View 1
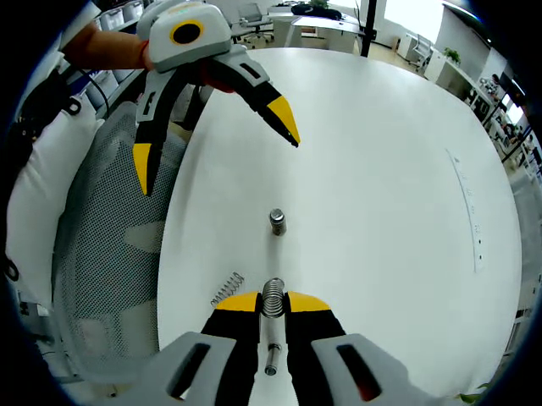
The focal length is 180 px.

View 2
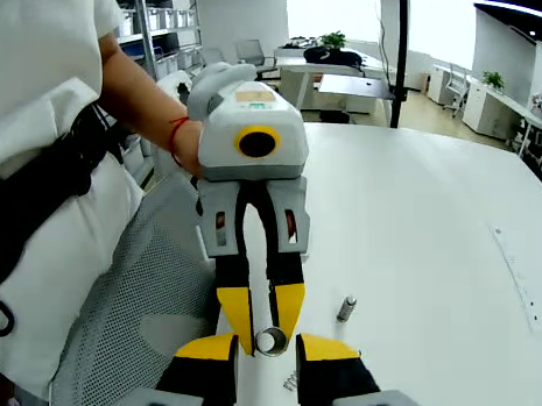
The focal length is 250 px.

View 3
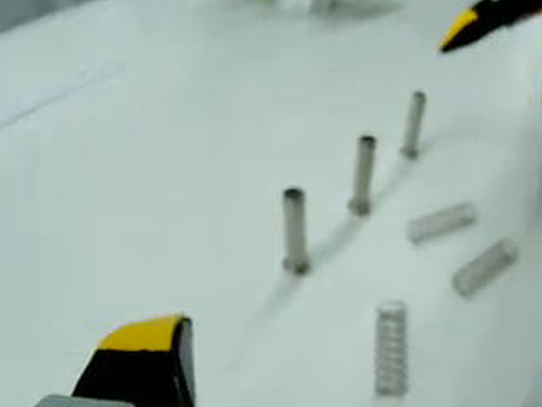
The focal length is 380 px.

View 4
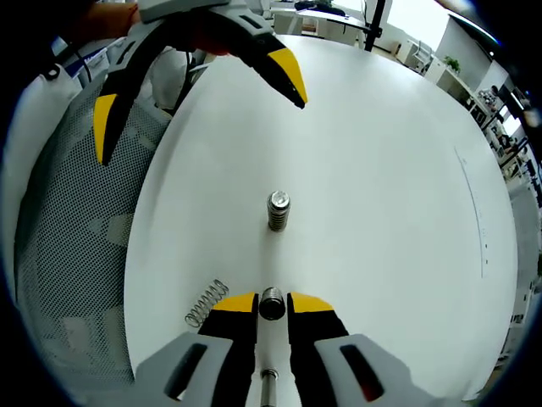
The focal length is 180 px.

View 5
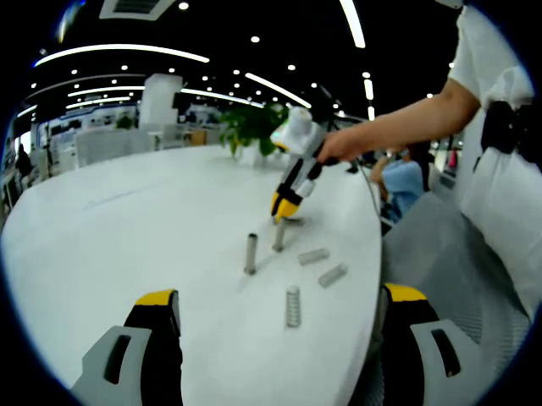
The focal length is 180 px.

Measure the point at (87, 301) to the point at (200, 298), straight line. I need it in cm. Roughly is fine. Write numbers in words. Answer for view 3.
Eight centimetres
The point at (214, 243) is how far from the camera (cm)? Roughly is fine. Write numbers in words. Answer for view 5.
Twenty-seven centimetres
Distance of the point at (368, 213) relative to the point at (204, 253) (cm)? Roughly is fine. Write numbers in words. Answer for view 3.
Twelve centimetres
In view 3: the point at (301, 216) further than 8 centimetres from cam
Yes
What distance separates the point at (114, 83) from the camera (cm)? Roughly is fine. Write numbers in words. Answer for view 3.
Forty-five centimetres
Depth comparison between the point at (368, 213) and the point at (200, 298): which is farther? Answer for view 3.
The point at (368, 213)
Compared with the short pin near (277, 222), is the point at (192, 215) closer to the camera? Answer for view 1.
No
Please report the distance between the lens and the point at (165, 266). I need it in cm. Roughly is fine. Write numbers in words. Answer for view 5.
Twenty centimetres
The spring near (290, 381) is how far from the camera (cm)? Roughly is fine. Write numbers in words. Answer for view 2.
Twenty-four centimetres
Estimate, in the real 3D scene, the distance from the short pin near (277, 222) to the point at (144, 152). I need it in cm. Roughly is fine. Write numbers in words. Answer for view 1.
Fourteen centimetres
